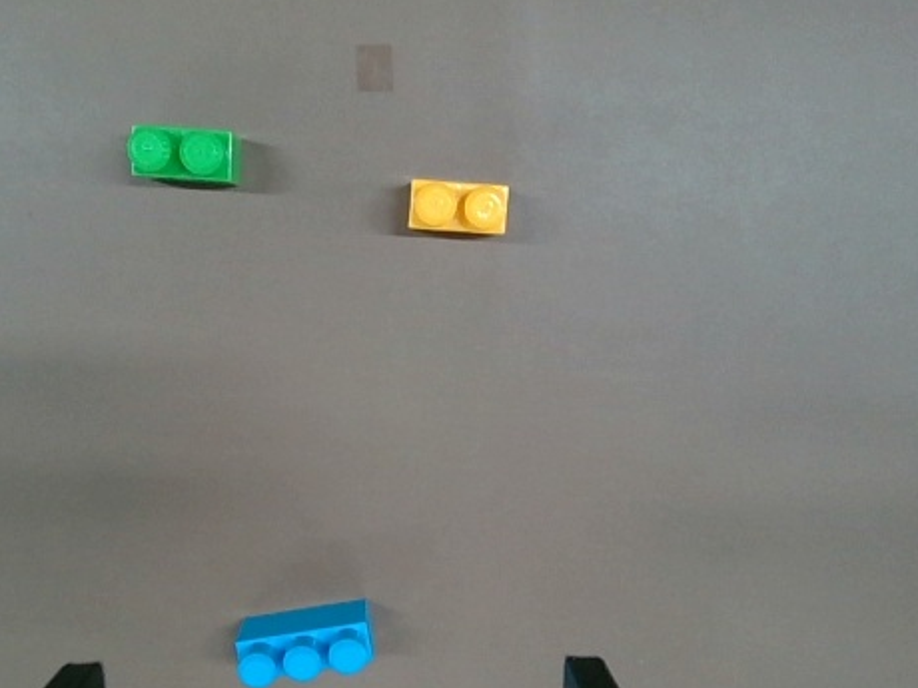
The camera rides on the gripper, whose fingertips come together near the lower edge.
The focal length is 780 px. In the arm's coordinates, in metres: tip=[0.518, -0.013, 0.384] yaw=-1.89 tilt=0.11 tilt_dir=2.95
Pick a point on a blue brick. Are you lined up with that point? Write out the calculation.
Blue brick: pixel (290, 643)
Going straight down, the gripper lands at: (364, 362)
Gap right in the image ≈ -0.057 m
Gap up in the image ≈ -0.196 m
Image right, in the arm's axes = (cos(yaw), sin(yaw)) = (cos(-1.89), sin(-1.89)) = (-0.314, -0.949)
Image up, in the arm's axes = (-sin(yaw), cos(yaw)) = (0.949, -0.314)
Move = gap right × image right + gap up × image up = -0.057 × (-0.314, -0.949) + (-0.196) × (0.949, -0.314) = (-0.168, 0.116) m
Target = tip + move = (0.518, -0.013) + (-0.168, 0.116) = (0.350, 0.103) m
Length of the move = √((-0.168)² + 0.116²) = 0.204 m
Lined up (within 0.02 m)? 0.204 ≥ 0.02, so no
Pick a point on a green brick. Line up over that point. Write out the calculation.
Green brick: pixel (178, 154)
Going straight down, the gripper lands at: (364, 362)
Gap right in the image ≈ -0.112 m
Gap up in the image ≈ 0.141 m
Image right, in the arm's axes = (cos(yaw), sin(yaw)) = (cos(-1.89), sin(-1.89)) = (-0.314, -0.949)
Image up, in the arm's axes = (-sin(yaw), cos(yaw)) = (0.949, -0.314)
Move = gap right × image right + gap up × image up = -0.112 × (-0.314, -0.949) + 0.141 × (0.949, -0.314) = (0.169, 0.062) m
Target = tip + move = (0.518, -0.013) + (0.169, 0.062) = (0.687, 0.049) m
Length of the move = √(0.169² + 0.062²) = 0.180 m
Lined up before moving (within 0.02 m)? 0.180 ≥ 0.02, so no
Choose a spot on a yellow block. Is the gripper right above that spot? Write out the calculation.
Yellow block: pixel (442, 204)
Going straight down, the gripper lands at: (364, 362)
Gap right in the image ≈ 0.052 m
Gap up in the image ≈ 0.108 m
Image right, in the arm's axes = (cos(yaw), sin(yaw)) = (cos(-1.89), sin(-1.89)) = (-0.314, -0.949)
Image up, in the arm's axes = (-sin(yaw), cos(yaw)) = (0.949, -0.314)
Move = gap right × image right + gap up × image up = 0.052 × (-0.314, -0.949) + 0.108 × (0.949, -0.314) = (0.086, -0.083) m
Target = tip + move = (0.518, -0.013) + (0.086, -0.083) = (0.604, -0.096) m
Length of the move = √(0.086² + (-0.083)²) = 0.120 m
Lined up (within 0.02 m)? 0.120 ≥ 0.02, so no
